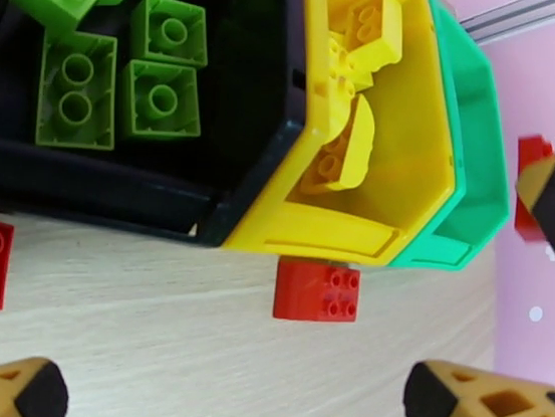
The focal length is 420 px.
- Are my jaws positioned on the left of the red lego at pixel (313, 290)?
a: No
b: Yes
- b
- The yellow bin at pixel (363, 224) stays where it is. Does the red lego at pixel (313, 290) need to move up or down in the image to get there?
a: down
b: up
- b
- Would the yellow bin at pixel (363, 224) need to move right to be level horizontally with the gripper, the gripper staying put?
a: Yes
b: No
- b
